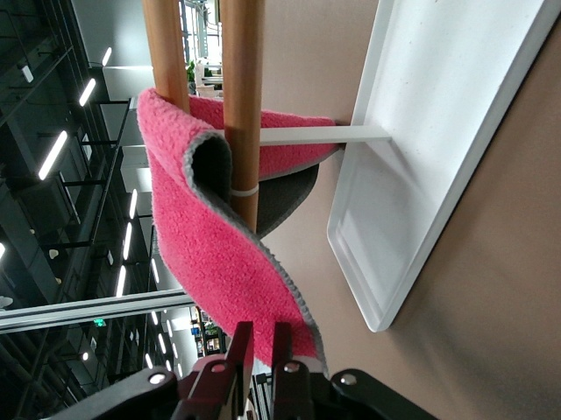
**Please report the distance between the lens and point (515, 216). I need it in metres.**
0.130 metres.

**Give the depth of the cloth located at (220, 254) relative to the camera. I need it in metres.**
0.161 metres.

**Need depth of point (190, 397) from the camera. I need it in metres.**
0.095 metres.

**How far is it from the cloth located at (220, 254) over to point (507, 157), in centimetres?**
12.8 centimetres.

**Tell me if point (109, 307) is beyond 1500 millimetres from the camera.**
No.

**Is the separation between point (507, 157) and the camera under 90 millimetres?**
No.

